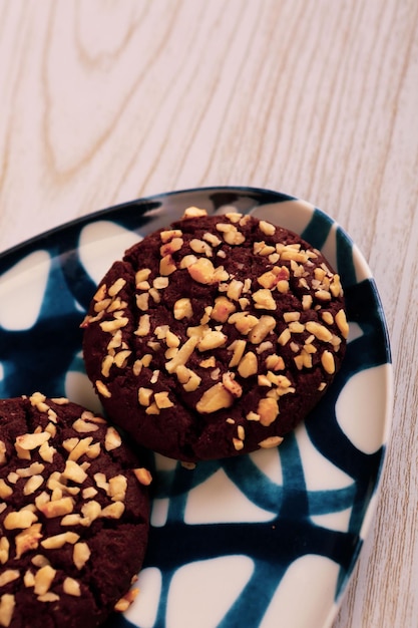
The depth at the chocolate cookie located at column 215, row 336 is 29.5 cm.
The chocolate cookie located at column 215, row 336 is roughly 7.7 cm across.
The actual length of the chopped hazelnut piece located at column 59, row 540 is close to 1.0 cm.
The distance from the camera to the chopped hazelnut piece located at column 59, row 540 is 27.7 cm.
